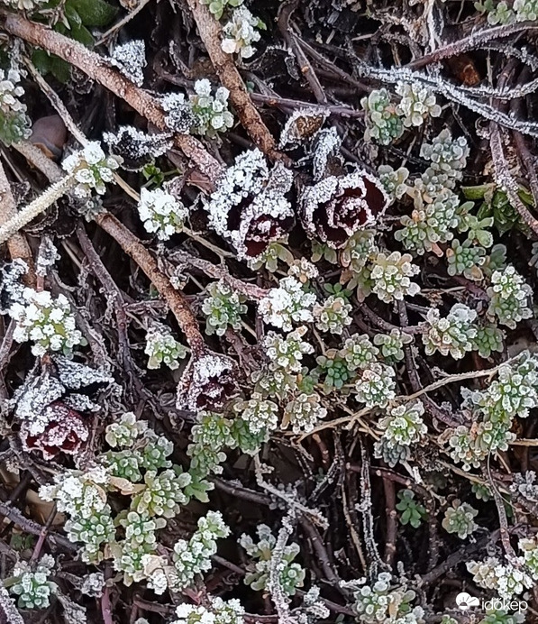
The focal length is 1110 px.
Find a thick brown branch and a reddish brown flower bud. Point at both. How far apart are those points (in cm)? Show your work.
Thick brown branch: at (155, 278), depth ~ 30.6 cm
Reddish brown flower bud: at (341, 206), depth ~ 28.0 cm
Offset in the image plane ~ 5.2 cm
Depth offset = 30.6 - 28.0 = 2.6 cm
Distance = sqrt(offset in the image plane**2 + depth offset**2) = sqrt(5.2**2 + 2.6**2) = 5.8 cm
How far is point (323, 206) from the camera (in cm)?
28.1
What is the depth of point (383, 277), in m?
0.303
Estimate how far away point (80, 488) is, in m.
0.295
